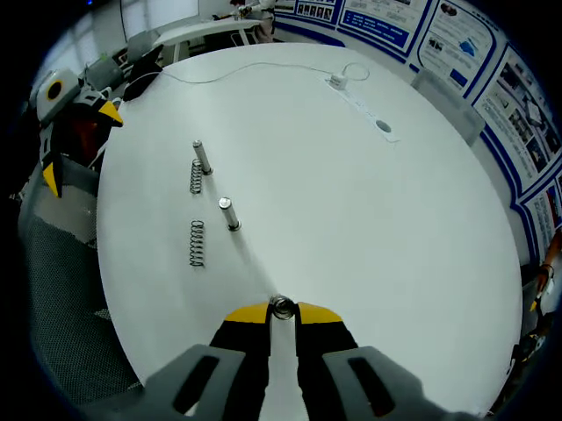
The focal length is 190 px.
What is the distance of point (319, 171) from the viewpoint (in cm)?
25.8

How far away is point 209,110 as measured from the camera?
0.30 m

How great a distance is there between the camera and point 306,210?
0.756 feet

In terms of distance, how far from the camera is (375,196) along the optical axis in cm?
25.2

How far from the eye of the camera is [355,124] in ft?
1.05

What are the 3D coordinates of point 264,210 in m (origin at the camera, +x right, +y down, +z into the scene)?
(-0.023, -0.009, 0.225)

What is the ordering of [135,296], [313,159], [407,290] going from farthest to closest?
[313,159] → [407,290] → [135,296]

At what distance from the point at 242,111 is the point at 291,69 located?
0.27 meters

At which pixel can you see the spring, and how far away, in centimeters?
(281, 306), 11.4 centimeters

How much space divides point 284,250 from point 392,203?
183mm

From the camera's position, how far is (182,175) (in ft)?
0.77

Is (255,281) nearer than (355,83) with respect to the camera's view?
Yes

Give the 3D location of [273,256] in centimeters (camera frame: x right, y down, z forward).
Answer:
(-1.2, 4.3, 20.4)

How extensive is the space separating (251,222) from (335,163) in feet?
0.51

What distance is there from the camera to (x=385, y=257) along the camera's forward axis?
0.708 ft

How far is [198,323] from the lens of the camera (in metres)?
0.16

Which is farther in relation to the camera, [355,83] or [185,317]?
[355,83]

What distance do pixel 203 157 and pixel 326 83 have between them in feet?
1.29
